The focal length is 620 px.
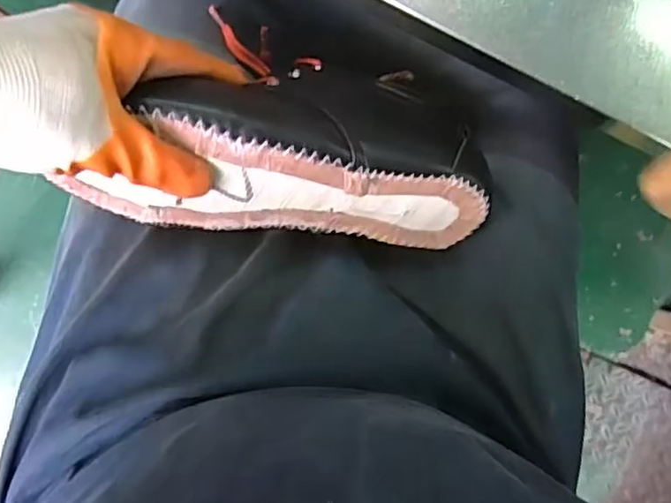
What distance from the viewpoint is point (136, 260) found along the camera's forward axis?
389 mm

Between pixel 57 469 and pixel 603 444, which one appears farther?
pixel 603 444

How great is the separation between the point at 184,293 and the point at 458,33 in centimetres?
22.5

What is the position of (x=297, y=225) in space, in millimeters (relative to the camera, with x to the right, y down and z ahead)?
(-23, -16, 380)

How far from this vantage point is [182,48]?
0.324 metres

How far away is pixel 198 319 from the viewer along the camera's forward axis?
1.251 ft

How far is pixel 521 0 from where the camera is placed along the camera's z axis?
0.351 m

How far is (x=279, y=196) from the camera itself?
36.2 centimetres

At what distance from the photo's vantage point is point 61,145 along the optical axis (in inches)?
11.12

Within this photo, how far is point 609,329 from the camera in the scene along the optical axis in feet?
3.594

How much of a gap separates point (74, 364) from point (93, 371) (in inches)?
0.64

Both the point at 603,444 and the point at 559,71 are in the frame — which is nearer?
the point at 559,71

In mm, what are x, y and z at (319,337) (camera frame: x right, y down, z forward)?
(-10, 52, 372)

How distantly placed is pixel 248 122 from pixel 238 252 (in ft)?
0.345

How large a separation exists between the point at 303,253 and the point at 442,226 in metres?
0.093

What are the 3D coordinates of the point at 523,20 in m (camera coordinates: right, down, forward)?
(0.110, -0.135, 0.357)

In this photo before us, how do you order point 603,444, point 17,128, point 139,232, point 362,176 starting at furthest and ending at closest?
1. point 603,444
2. point 139,232
3. point 362,176
4. point 17,128

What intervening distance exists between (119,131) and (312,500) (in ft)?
0.630

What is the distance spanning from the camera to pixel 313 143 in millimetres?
337

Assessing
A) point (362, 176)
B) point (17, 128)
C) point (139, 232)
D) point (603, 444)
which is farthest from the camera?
point (603, 444)

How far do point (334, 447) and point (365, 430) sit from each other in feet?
0.062

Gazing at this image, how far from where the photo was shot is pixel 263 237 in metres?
0.413
